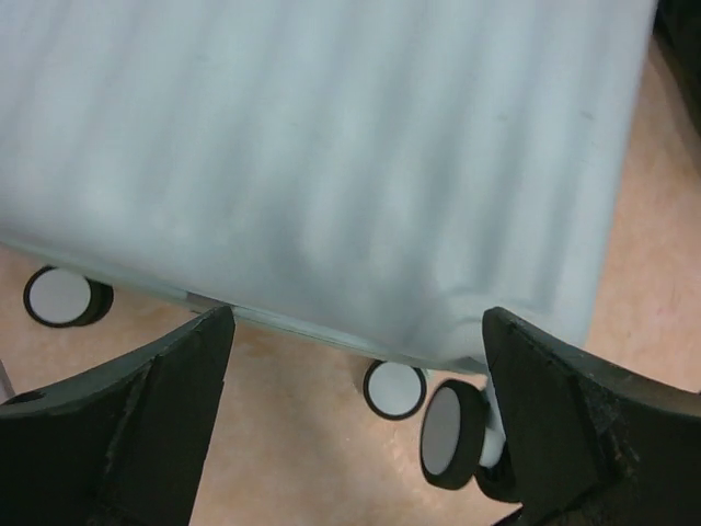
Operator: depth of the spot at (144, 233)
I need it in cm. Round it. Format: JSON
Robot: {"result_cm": 17}
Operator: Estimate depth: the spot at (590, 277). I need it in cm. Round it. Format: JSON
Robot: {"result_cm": 20}
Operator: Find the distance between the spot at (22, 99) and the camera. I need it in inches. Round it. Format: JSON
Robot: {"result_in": 7}
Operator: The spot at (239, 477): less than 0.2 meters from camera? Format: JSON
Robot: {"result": false}
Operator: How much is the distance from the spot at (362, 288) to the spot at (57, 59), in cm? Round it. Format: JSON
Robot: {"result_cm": 17}
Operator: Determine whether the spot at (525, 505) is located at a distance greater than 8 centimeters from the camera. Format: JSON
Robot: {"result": true}
